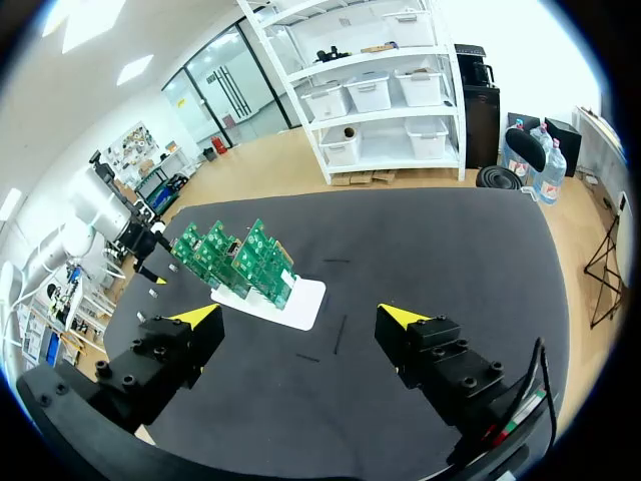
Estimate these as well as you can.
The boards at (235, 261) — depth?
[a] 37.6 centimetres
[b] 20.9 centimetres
[b]
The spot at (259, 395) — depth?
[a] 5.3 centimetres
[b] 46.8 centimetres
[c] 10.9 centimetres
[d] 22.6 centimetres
[d]
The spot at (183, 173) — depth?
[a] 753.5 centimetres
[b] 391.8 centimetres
[b]
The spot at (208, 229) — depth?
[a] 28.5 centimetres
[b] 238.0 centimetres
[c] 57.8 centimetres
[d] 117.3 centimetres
[c]
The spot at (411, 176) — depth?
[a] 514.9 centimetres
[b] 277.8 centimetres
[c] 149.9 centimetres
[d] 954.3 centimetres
[c]
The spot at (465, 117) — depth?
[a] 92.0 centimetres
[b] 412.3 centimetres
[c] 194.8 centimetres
[a]
